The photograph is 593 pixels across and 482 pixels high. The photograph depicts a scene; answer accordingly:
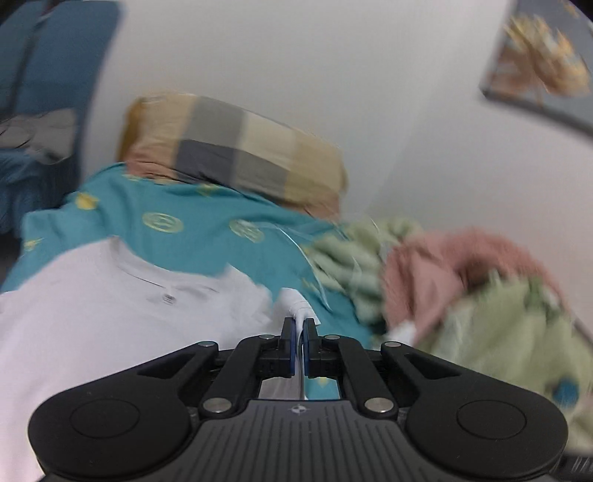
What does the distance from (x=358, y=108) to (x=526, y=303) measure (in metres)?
1.000

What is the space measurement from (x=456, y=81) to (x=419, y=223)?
72.1 centimetres

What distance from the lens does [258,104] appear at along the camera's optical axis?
0.901m

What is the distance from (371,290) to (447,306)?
16.7 cm

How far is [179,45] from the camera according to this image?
27.05 inches

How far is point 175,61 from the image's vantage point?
0.717 m

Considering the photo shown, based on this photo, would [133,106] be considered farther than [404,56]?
No

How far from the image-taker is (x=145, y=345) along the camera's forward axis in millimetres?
223

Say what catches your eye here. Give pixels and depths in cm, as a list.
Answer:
- white shirt [111,315]: 22.5 cm
- teal bedsheet [208,207]: 56.2 cm

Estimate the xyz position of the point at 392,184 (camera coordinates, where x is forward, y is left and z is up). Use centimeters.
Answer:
(124.8, -44.9, 35.6)

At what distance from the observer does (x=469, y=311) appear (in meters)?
0.336

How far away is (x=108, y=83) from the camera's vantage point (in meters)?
0.671

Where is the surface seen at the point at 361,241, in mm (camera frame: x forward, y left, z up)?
(652, -149, 42)

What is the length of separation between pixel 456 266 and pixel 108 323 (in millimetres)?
547

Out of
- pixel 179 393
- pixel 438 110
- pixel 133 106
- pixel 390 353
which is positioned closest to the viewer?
pixel 179 393

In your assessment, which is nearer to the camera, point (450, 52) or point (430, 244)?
point (430, 244)

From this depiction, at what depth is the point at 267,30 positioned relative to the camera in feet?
2.433

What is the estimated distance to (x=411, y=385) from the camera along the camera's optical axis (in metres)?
0.069
